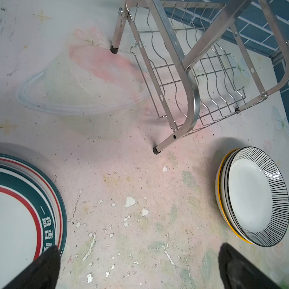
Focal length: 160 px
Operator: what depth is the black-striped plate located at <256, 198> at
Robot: 39.6 centimeters
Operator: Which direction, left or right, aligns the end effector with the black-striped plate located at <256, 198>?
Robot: Right
